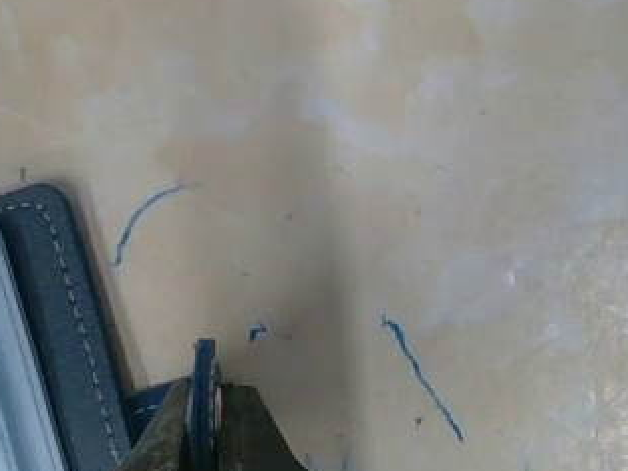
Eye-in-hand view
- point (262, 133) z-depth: 14.8 cm
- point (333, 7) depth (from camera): 14.5 cm
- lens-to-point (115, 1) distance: 14.8 cm
